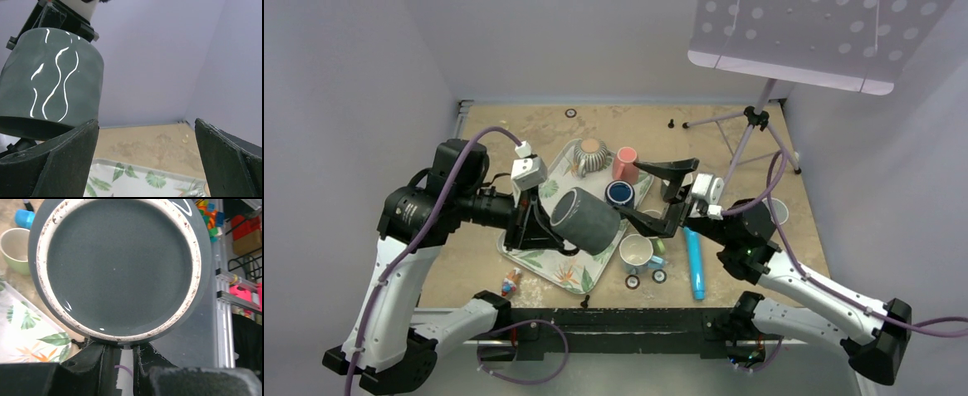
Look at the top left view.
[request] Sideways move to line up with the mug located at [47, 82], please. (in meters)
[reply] Looks like 0.076 meters to the left.
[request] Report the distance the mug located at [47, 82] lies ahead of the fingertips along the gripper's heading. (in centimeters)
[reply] About 2.4 centimeters along the axis.
